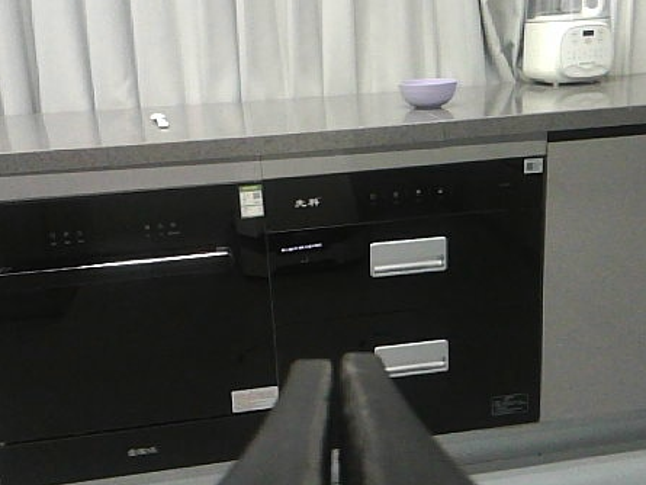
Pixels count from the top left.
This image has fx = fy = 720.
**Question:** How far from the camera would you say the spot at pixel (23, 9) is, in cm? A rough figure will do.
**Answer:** About 188 cm.

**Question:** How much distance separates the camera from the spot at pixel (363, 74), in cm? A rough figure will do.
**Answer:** About 202 cm.

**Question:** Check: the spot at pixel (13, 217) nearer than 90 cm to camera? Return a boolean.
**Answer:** False

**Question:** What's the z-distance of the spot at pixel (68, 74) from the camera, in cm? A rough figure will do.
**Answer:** About 191 cm.

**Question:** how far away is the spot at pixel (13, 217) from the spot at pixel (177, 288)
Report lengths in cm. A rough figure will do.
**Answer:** About 33 cm.

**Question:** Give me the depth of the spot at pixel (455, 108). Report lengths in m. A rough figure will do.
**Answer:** About 1.59 m.

